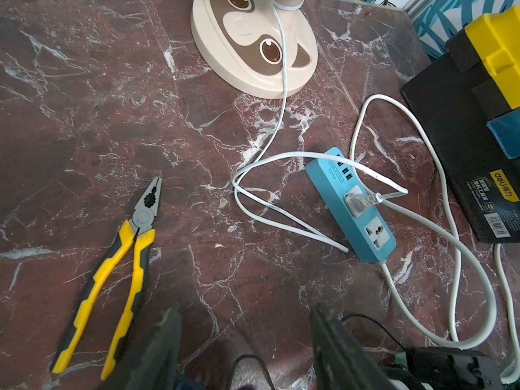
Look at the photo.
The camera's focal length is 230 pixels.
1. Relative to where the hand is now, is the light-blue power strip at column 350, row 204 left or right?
Right.
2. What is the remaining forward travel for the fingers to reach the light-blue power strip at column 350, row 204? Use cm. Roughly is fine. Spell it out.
Twenty-one centimetres.
